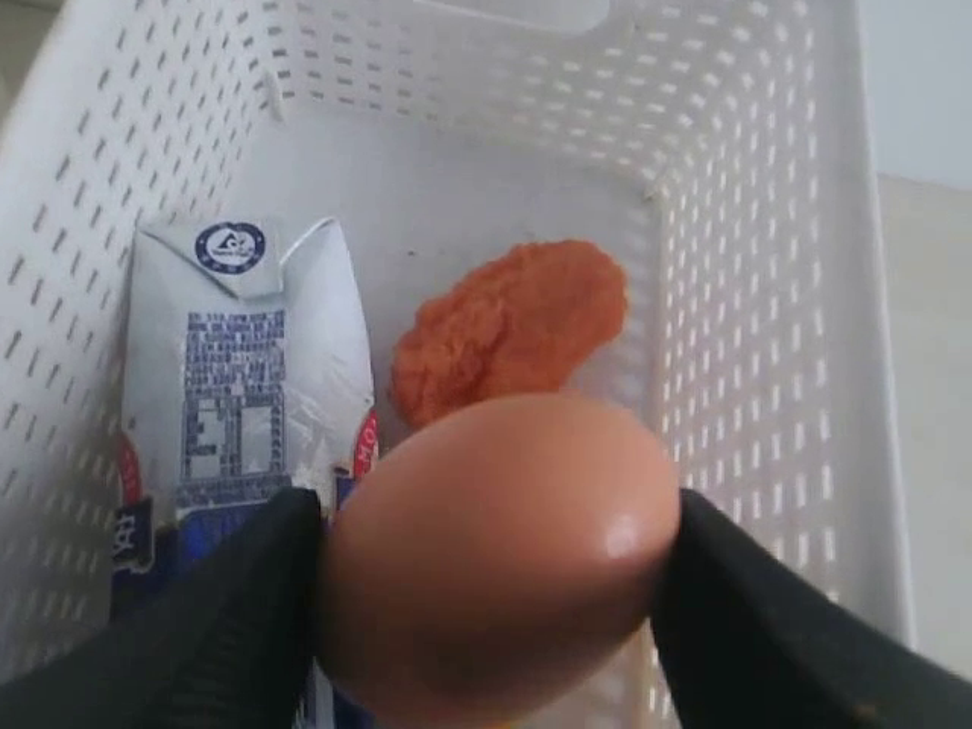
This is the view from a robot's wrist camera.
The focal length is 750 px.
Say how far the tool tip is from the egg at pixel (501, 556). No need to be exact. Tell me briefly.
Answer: Close to 3 centimetres.
